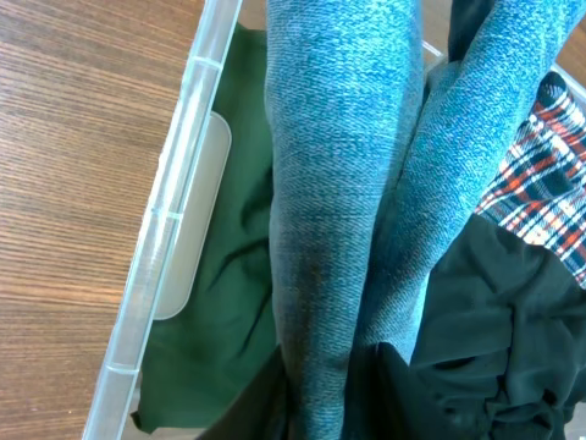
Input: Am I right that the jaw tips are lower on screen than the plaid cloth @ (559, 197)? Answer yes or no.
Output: yes
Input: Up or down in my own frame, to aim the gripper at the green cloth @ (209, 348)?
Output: down
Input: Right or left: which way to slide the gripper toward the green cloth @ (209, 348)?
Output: left
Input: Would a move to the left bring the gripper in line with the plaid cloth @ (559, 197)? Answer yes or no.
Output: no
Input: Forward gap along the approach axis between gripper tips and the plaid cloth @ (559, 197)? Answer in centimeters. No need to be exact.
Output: approximately 16 cm
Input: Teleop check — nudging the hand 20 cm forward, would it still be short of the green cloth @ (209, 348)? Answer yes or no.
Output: no
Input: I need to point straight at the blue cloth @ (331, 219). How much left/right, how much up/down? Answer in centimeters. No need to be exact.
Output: left: 0 cm, then up: 4 cm
